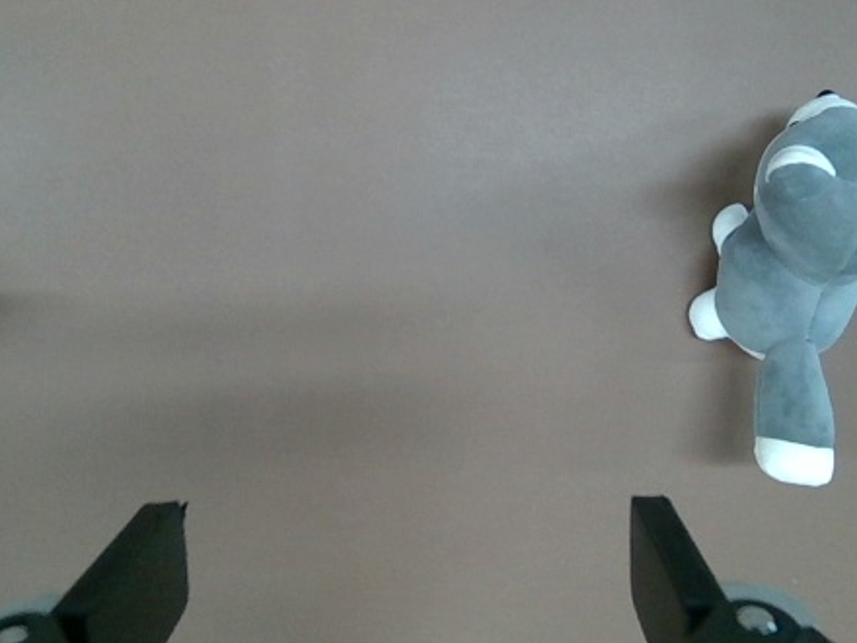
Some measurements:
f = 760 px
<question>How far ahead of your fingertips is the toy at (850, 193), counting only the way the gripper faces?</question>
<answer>About 0.312m, forward only.</answer>
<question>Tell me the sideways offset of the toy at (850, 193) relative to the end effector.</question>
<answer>Maybe 0.260m to the right.</answer>
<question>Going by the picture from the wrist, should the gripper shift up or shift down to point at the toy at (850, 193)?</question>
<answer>In the picture, up.</answer>
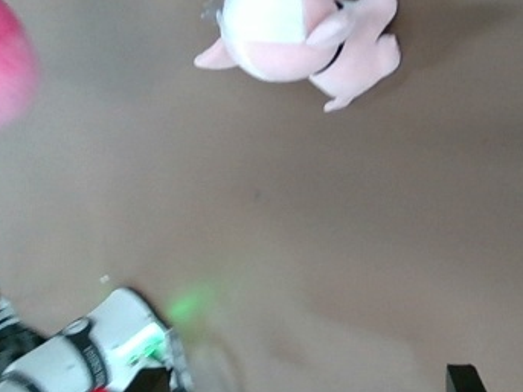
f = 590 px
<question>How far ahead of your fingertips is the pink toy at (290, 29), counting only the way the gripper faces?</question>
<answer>About 0.337m, forward only.</answer>
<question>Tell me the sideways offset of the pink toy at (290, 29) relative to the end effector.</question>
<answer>Maybe 0.032m to the left.</answer>
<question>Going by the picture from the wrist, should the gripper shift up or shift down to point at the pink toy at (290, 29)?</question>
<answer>In the picture, up.</answer>
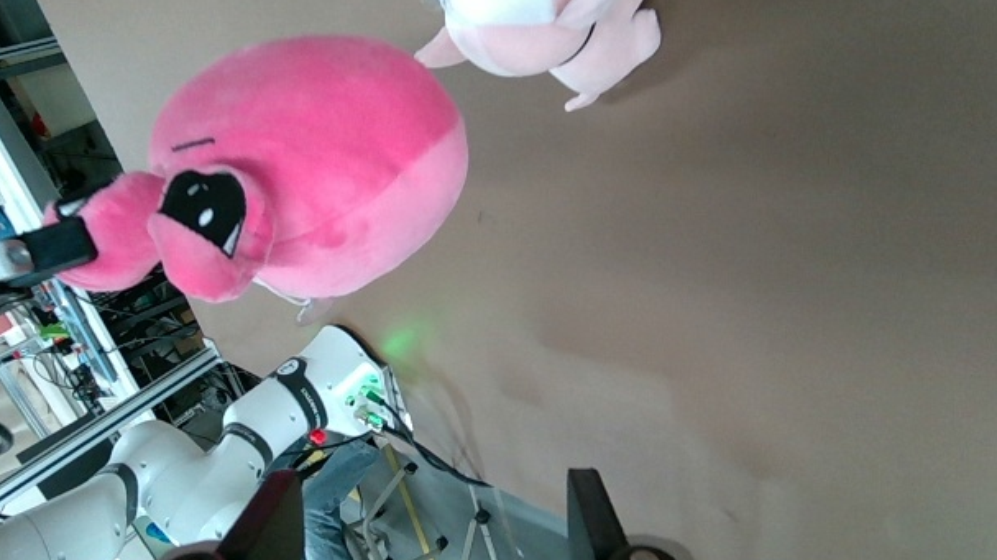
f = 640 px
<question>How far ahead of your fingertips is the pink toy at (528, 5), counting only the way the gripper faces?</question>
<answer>About 0.274m, forward only.</answer>
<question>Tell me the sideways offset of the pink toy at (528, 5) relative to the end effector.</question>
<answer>Maybe 0.048m to the right.</answer>
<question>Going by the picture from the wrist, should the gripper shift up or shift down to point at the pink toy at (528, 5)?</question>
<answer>In the picture, up.</answer>
